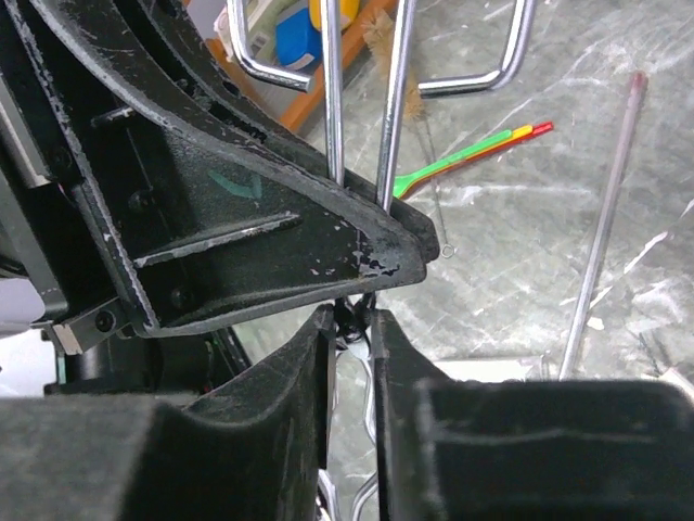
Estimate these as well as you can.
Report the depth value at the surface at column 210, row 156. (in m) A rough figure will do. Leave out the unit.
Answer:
0.13
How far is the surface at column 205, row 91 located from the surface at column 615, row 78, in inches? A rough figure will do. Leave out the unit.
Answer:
10
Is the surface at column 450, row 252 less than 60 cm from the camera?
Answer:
Yes
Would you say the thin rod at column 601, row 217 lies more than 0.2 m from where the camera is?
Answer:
Yes
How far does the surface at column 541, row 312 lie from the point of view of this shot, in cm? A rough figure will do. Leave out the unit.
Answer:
29
